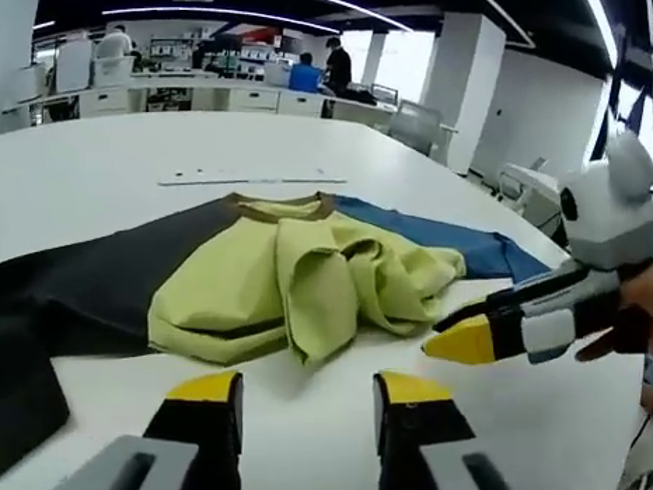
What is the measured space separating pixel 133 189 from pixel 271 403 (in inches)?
12.38

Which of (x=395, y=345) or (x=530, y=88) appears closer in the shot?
(x=395, y=345)

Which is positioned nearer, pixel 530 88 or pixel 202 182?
pixel 202 182

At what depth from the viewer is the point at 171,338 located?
16.1 centimetres

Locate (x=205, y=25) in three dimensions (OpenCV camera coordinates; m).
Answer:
(-2.527, -4.835, 4.741)

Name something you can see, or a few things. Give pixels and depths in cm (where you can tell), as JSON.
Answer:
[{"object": "black sleeve", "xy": [39, 314]}, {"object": "blue sleeve", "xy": [446, 244]}, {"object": "flat white strip", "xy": [250, 179], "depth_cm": 40.2}, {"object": "brown collar", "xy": [278, 207], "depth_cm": 33.2}]

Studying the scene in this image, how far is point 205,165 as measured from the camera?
1.374 ft

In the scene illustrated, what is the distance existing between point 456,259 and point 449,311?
7.2cm

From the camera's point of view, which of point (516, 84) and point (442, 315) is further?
point (516, 84)

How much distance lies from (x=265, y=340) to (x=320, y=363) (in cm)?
3.8

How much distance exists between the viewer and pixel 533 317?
132 millimetres

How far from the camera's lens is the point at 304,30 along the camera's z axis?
5.626 meters

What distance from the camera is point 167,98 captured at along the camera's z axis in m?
3.622

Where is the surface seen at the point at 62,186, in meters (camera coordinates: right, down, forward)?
(-0.366, -0.085, 0.284)

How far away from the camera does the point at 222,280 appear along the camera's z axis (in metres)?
0.215

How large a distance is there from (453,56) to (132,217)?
483.5cm

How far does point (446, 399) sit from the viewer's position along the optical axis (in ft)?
0.289

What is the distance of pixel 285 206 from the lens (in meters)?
0.342
